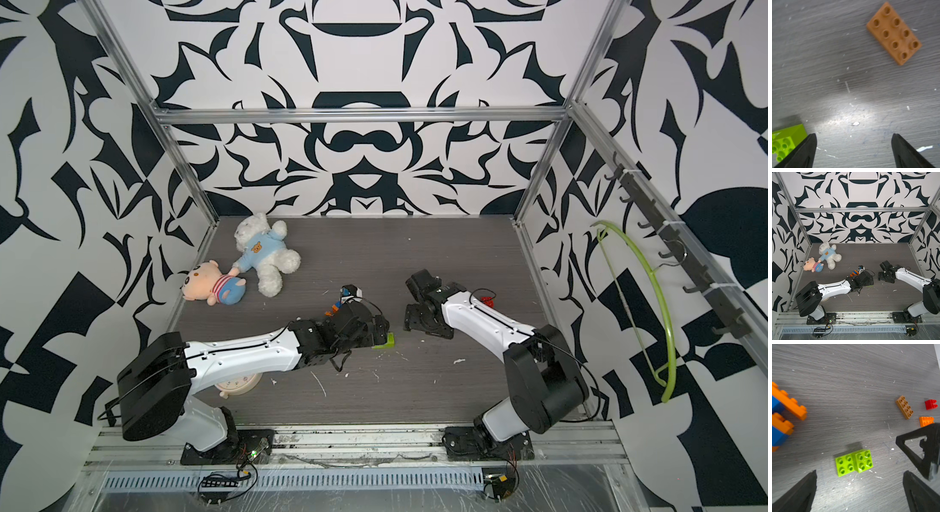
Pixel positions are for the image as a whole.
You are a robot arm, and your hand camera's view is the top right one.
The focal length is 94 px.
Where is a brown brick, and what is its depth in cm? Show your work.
Location: (893, 33)
Edge pixels: (875, 13), (912, 55)
Apparent span = sqrt((912 - 875)^2 + (55 - 13)^2) = 56 px
True span ≈ 6.1 cm
Depth = focal length * true span / apparent span = 94 * 6.1 / 56 = 10.2 cm
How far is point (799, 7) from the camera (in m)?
0.12
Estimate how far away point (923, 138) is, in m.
0.14
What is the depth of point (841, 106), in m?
0.14
